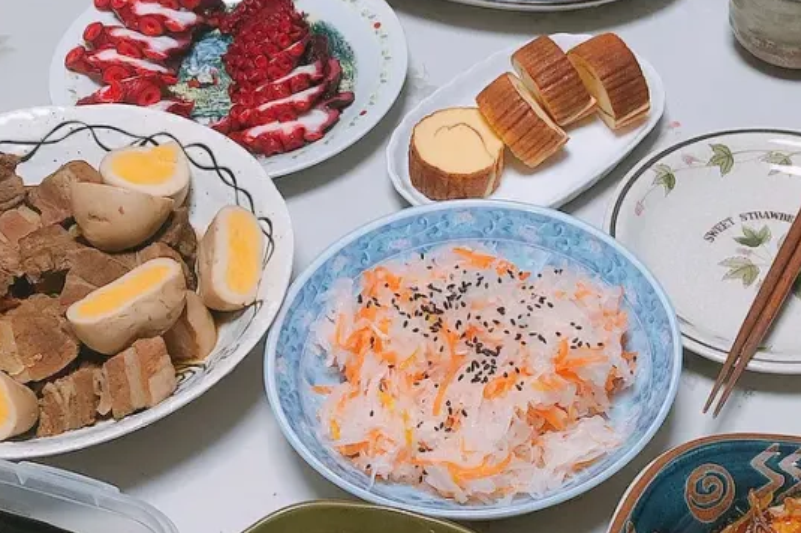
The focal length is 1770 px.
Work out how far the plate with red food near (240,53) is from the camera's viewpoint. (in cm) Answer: 96.8 cm
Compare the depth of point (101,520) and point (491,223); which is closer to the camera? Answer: point (101,520)
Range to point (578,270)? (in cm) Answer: 85.5 cm
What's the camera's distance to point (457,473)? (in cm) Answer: 78.1 cm
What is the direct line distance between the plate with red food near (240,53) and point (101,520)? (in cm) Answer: 32.2 cm
